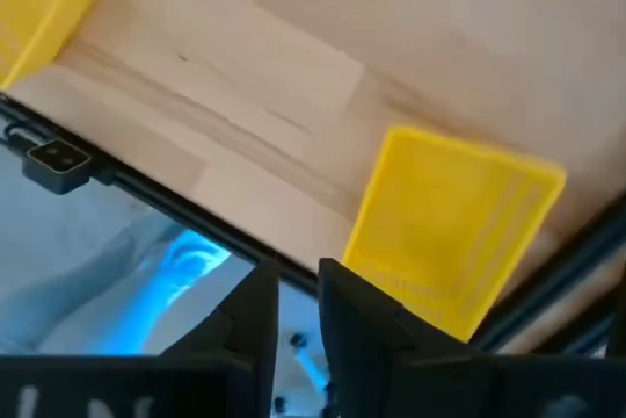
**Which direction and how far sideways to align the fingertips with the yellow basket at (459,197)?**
right: 5.8 inches

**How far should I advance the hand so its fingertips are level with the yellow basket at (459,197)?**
approximately 7.5 inches

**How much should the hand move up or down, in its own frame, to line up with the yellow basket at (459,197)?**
down: 1.7 inches

